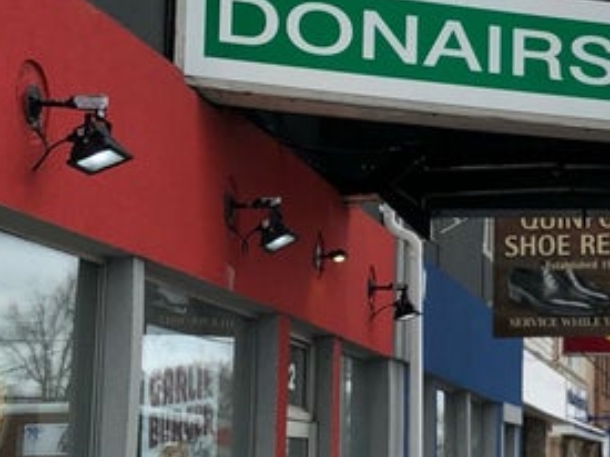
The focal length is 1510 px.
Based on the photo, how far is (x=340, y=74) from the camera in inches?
284

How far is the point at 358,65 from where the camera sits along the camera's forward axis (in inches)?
286

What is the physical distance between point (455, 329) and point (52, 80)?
32.7ft

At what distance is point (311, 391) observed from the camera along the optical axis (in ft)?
34.6

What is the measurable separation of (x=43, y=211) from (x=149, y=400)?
77.7 inches

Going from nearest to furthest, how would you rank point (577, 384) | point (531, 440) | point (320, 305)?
1. point (320, 305)
2. point (531, 440)
3. point (577, 384)

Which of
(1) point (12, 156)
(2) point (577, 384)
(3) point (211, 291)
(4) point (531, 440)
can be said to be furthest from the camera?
(2) point (577, 384)

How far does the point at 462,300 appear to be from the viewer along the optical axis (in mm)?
15908

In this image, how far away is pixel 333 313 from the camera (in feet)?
34.0

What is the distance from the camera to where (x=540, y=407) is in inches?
871

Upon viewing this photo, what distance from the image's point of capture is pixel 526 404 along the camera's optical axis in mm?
20947

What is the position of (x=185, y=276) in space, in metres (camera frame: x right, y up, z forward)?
(-0.58, -0.23, 7.46)

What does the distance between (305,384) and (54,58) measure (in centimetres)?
499

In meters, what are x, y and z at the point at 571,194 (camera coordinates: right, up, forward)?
(1.63, 0.21, 9.19)

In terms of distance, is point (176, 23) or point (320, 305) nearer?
point (176, 23)

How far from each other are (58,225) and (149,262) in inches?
42.9

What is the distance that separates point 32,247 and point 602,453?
29.7m

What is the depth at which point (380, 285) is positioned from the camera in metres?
12.0

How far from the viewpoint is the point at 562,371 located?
2569 centimetres

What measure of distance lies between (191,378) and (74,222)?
227 cm

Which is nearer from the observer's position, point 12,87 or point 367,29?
point 12,87

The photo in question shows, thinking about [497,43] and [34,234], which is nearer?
[34,234]

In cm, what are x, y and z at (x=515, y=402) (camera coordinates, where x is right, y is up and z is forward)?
(276, -229, 1969)
